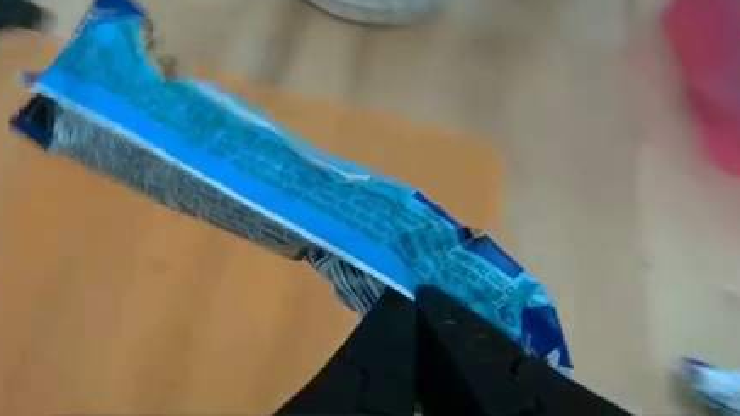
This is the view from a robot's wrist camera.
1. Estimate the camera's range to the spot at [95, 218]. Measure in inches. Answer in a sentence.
The spot at [95, 218] lies at roughly 11.5in from the camera.
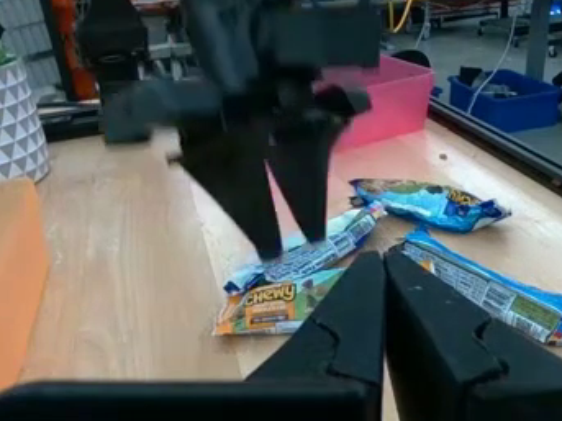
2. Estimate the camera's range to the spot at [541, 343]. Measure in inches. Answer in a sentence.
The spot at [541, 343] lies at roughly 11.6in from the camera.
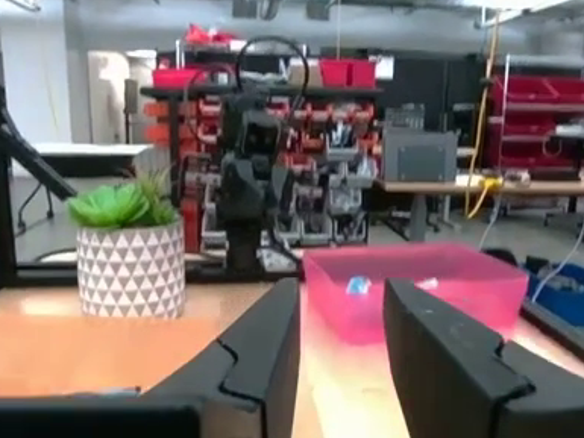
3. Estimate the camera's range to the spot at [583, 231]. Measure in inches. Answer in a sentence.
The spot at [583, 231] lies at roughly 155.6in from the camera.
